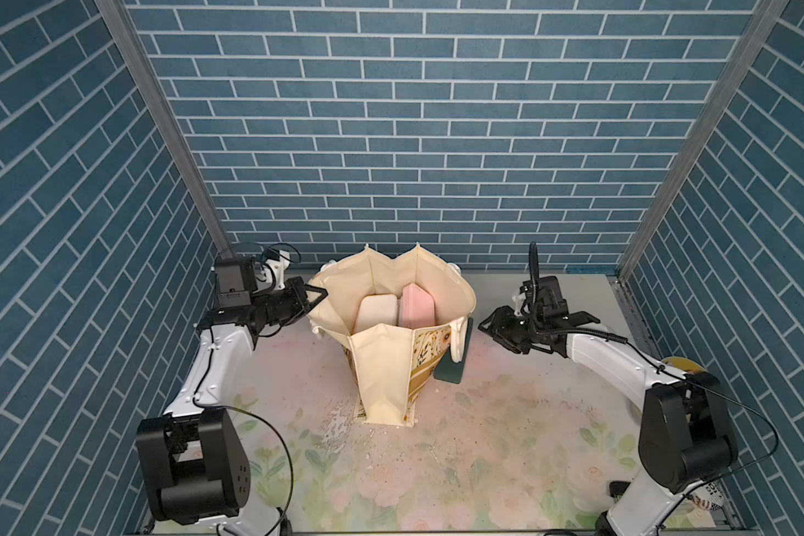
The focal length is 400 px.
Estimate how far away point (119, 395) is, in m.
0.77
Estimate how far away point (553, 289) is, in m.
0.73
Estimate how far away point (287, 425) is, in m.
0.93
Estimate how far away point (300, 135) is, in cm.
94.0
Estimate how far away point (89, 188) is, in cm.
70.1
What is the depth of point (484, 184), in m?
1.04
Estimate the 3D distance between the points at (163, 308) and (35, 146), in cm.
39.1
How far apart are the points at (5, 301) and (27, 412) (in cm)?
16.4
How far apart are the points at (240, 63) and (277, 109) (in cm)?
10.4
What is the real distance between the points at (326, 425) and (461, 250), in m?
0.64
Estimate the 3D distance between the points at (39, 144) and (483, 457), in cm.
95.2
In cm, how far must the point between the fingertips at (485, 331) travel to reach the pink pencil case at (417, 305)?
16.9
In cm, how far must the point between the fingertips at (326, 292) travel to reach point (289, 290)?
10.5
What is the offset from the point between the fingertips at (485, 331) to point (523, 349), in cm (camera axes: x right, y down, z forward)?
6.5, 3.2, -7.9
